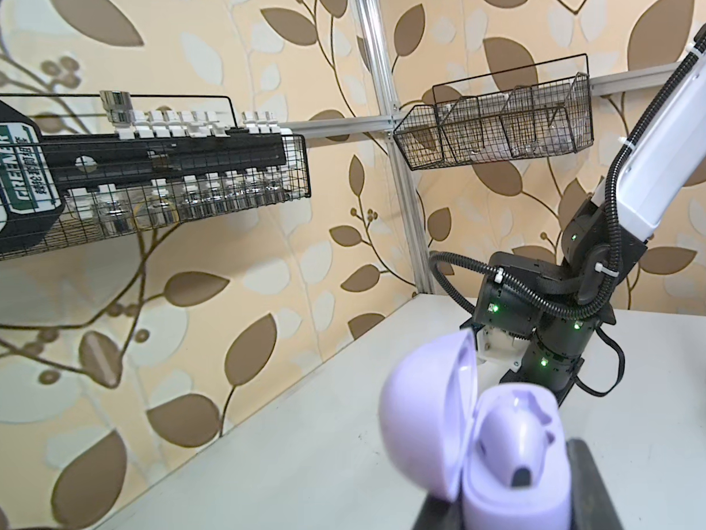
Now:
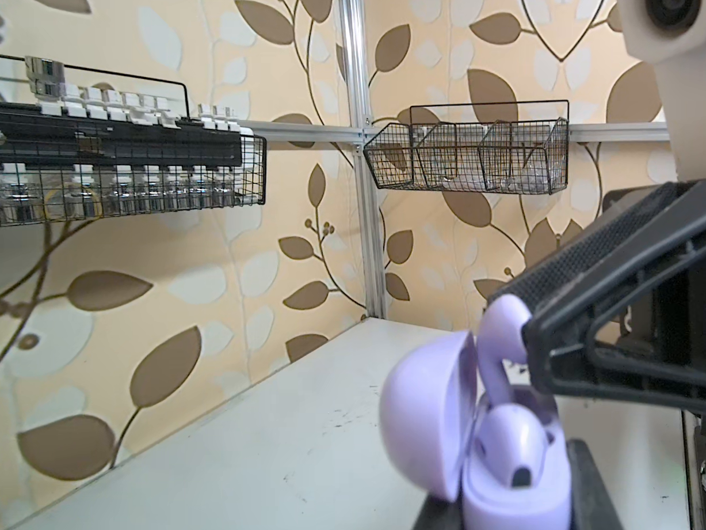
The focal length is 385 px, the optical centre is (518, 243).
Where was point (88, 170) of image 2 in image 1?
[162, 183]
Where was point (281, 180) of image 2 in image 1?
[323, 174]
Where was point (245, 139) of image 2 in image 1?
[286, 138]
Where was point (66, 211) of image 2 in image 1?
[151, 220]
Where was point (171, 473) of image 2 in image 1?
[267, 437]
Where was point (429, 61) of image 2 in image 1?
[445, 38]
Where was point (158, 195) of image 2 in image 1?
[221, 199]
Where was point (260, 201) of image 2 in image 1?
[307, 194]
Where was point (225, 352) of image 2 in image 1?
[297, 334]
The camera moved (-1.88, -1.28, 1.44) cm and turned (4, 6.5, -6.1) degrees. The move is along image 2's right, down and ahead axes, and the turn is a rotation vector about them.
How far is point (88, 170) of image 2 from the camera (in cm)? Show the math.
In image 1: (162, 183)
Lens distortion: small
Without the rotation = (162, 183) rotated by (-4, -6.5, 6.1) degrees = (85, 161)
Disparity in y = 161 - 170 = -9 px, too small to triangulate
Depth ≈ 37.0 cm
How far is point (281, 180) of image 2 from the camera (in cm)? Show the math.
In image 1: (323, 174)
Lens distortion: small
Without the rotation = (323, 174) rotated by (-4, -6.5, 6.1) degrees = (275, 174)
Disparity in x = 275 - 281 = -6 px, too small to triangulate
Depth ≈ 73.8 cm
